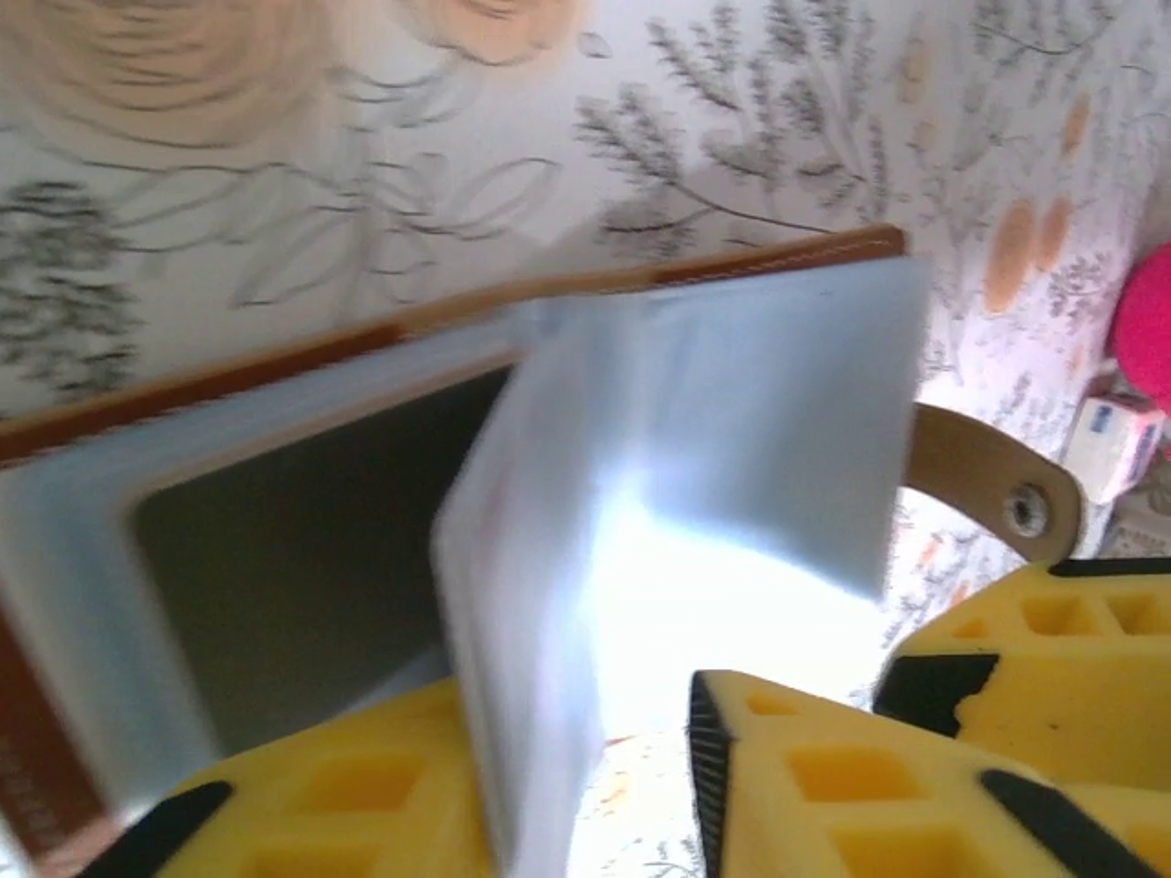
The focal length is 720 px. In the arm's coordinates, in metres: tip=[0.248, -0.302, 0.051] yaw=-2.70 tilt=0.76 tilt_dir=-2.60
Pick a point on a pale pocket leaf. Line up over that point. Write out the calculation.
Pale pocket leaf: pixel (549, 549)
Where the gripper would land: (451, 589)
Error right in the image ~ 0.004 m
Error up in the image ~ 0.015 m
Image right, in the arm's axes = (cos(yaw), sin(yaw)) = (cos(-2.70), sin(-2.70)) = (-0.904, -0.427)
Image up, in the arm's axes = (-sin(yaw), cos(yaw)) = (0.427, -0.904)
Move = error right * image right + error up * image up = 0.004 * (-0.904, -0.427) + 0.015 * (0.427, -0.904) = (0.003, -0.015) m
New position = tip + move = (0.248, -0.302) + (0.003, -0.015) = (0.251, -0.317) m
Distance to move = sqrt(0.003**2 + (-0.015)**2) = 0.015 m
Lined up before moving (within 0.02 m)? 0.015 < 0.02, so yes
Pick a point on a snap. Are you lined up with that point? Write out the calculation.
Snap: pixel (1027, 511)
Where the gripper would land: (451, 589)
Error right in the image ~ 0.103 m
Error up in the image ~ -0.003 m
Image right, in the arm's axes = (cos(yaw), sin(yaw)) = (cos(-2.70), sin(-2.70)) = (-0.904, -0.427)
Image up, in the arm's axes = (-sin(yaw), cos(yaw)) = (0.427, -0.904)
Move = error right * image right + error up * image up = 0.103 * (-0.904, -0.427) + (-0.003) * (0.427, -0.904) = (-0.094, -0.041) m
New position = tip + move = (0.248, -0.302) + (-0.094, -0.041) = (0.154, -0.343) m
Distance to move = sqrt((-0.094)**2 + (-0.041)**2) = 0.103 m
Lined up (within 0.02 m)? 0.103 >= 0.02, so no
